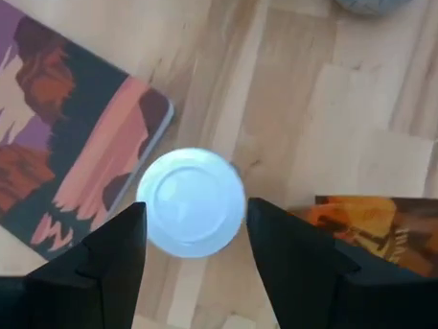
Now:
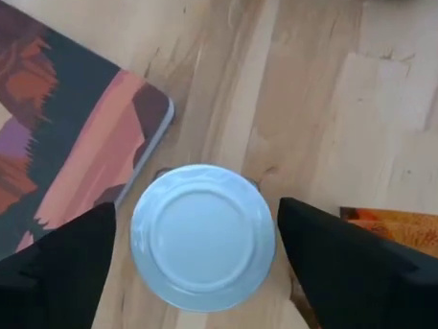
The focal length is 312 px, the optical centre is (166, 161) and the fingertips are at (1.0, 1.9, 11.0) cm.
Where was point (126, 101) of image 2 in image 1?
[132, 102]
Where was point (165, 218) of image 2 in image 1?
[160, 186]
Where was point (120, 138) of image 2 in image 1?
[127, 134]
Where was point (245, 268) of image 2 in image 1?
[220, 226]
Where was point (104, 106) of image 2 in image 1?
[114, 107]
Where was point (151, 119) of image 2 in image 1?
[154, 118]
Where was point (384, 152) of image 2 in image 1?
[353, 148]
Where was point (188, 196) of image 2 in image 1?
[179, 171]
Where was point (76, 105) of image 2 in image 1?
[90, 106]
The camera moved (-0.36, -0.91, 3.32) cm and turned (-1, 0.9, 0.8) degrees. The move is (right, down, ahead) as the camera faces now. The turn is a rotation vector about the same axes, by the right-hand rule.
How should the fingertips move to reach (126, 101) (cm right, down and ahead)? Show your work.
Match in image 1: (132, 102)
Lens distortion: small
Without the rotation = (132, 102) rotated by (1, -0.9, -0.8) degrees = (126, 97)
Disparity in y = 97 - 101 = -4 px, too small to triangulate
Estimated depth ≈ 19.5 cm
Right of the camera = (x - centre x) × depth / focal length = (126 - 166) × 19.5 / 312 = -2.5 cm
Down from the camera = (y - centre y) × depth / focal length = (101 - 161) × 19.5 / 312 = -3.8 cm
Offset = (right, down, depth) - fingertips = (-2.5, -3.8, 19.5) - (1.0, 1.9, 11.0) = (-3.5, -5.7, 8.5) cm
Would closing now pinch that exact spot? no
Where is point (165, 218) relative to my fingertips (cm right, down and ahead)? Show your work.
Match in image 1: (160, 186)
Lens distortion: small
Without the rotation = (160, 186) rotated by (1, -0.9, -0.8) degrees = (155, 181)
Disparity in y = 181 - 218 = -37 px
Pixels from centre = 181 - 161 = 20 px
Depth = (focal length × move down - pixels from centre × move ahead) / disparity = (312 × (-0.91) - 20 × 3.32) / (-37) = (-283.92 - 66.4) / (-37) = -350.32 / (-37) = 9.5 cm
Right of the camera = (x - centre x) × depth / focal length = (165 - 166) × 9.5 / 312 = 0.0 cm
Down from the camera = (y - centre y) × depth / focal length = (218 - 161) × 9.5 / 312 = 1.7 cm
Offset = (right, down, depth) - fingertips = (0.0, 1.7, 9.5) - (1.0, 1.9, 11.0) = (-1.0, -0.2, -1.5) cm
Would closing now pinch that exact spot? yes
